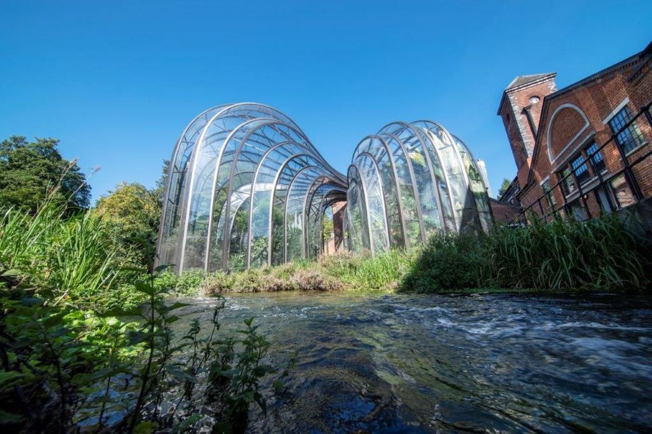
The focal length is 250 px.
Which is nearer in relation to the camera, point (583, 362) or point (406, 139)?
point (583, 362)

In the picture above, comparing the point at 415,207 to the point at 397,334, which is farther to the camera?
the point at 415,207

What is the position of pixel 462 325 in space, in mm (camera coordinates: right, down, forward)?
(1292, 1024, 2408)

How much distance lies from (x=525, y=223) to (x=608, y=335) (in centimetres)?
749

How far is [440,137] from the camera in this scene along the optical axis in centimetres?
1047

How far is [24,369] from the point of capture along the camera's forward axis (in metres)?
1.04

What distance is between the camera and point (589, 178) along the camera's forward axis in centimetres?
1139

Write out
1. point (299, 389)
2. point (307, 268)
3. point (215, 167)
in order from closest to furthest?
1. point (299, 389)
2. point (307, 268)
3. point (215, 167)

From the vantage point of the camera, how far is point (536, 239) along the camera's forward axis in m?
5.01

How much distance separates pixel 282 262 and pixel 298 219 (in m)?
3.71

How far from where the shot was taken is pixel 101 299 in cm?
285

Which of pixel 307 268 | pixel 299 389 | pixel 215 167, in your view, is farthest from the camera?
pixel 215 167

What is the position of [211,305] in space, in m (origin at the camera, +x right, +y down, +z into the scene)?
(-2.35, 1.82, 5.22)

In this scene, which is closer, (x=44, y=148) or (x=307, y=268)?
(x=307, y=268)

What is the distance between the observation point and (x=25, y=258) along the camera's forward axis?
256 centimetres

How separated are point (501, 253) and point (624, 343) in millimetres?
4070

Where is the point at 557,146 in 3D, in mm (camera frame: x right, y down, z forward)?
(11520, -3485, 12664)

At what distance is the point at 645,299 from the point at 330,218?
82.2ft

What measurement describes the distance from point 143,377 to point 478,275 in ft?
19.7

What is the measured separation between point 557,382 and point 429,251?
5.61 metres

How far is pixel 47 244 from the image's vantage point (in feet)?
9.65

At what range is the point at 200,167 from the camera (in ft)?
37.3

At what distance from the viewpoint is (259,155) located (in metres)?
13.6
